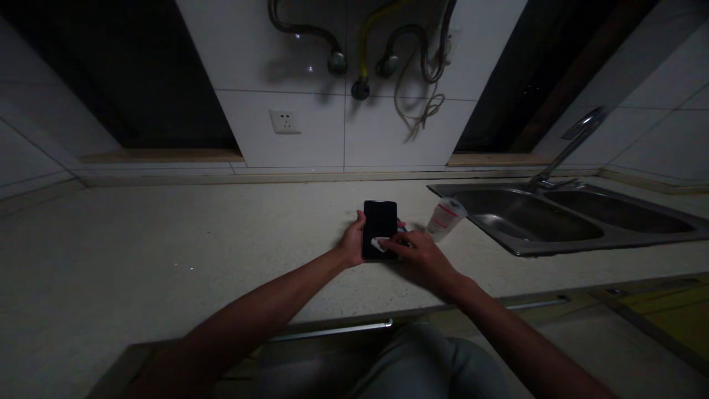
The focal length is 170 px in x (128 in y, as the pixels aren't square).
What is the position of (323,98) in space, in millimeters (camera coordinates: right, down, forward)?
(-85, -414, 526)

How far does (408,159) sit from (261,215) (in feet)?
1.940

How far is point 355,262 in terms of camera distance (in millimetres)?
325

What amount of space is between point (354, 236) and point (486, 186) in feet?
2.479

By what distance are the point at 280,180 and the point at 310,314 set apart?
1.929ft

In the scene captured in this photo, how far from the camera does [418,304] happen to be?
0.282m

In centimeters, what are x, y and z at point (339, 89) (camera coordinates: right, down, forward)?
(-3.7, -43.6, 51.1)

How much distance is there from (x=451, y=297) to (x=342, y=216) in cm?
33.3

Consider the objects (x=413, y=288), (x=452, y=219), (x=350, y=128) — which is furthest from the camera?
(x=350, y=128)

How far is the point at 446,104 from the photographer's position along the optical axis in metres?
0.564

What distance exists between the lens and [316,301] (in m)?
0.281

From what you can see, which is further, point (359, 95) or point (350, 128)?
point (350, 128)

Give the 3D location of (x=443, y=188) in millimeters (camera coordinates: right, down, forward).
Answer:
(381, -67, 717)

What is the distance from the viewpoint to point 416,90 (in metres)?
0.529

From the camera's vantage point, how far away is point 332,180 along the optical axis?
0.723 metres

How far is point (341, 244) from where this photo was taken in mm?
326

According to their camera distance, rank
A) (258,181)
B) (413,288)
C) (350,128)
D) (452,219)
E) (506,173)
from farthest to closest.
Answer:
(506,173)
(258,181)
(350,128)
(452,219)
(413,288)

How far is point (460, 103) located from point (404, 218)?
0.541 metres

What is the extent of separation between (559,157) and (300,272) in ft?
3.169

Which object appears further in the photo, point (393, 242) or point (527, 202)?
point (527, 202)

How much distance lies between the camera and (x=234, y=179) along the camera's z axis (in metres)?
0.667

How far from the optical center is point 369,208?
36.9 cm
